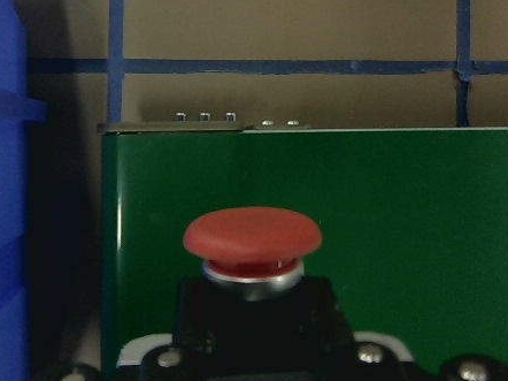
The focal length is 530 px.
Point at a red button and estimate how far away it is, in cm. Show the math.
Pixel: (243, 239)
Edges: (184, 241), (321, 241)
Span in pixels = 321 - 184 = 137 px
Real span ≈ 4.0 cm
Distance = focal length × real span / span in pixels = 530 × 4.0 / 137 = 15.5 cm
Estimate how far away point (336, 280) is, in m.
0.293
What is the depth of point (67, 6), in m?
0.365
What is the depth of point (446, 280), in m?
0.296
